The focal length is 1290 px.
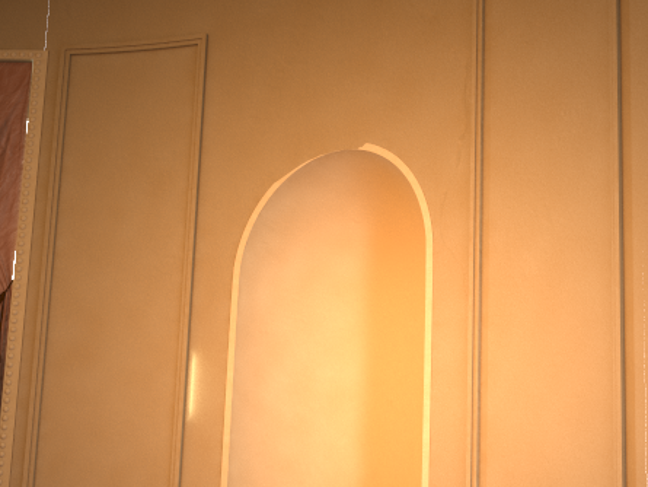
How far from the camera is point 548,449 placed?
14.1 feet

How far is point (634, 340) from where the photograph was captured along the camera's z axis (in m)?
4.11

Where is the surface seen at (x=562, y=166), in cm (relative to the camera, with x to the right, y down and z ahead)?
(85, -27, 457)

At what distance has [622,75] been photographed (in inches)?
175

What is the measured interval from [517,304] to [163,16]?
2.34 m

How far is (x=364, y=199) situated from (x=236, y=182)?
21.6 inches

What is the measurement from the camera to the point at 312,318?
562cm

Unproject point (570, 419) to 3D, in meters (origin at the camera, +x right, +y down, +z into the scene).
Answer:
(0.83, 0.59, 4.26)

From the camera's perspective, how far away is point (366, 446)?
542 cm

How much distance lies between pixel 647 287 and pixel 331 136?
1762 mm

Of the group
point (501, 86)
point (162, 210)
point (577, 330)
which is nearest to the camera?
point (577, 330)

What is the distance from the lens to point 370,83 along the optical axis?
17.7 ft

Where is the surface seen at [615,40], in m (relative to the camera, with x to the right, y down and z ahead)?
(1.00, -0.70, 4.47)

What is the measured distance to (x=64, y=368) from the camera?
559 cm

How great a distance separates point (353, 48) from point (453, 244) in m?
1.08

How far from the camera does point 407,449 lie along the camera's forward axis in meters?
5.30

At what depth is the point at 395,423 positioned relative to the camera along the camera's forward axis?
5384 mm

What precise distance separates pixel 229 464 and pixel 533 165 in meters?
1.72

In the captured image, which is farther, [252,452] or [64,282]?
[64,282]

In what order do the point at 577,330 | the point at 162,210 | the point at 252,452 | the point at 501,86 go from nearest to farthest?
the point at 577,330 → the point at 501,86 → the point at 252,452 → the point at 162,210

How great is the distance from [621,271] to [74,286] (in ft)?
8.33

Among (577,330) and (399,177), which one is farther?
(399,177)

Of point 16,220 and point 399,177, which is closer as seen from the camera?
point 399,177
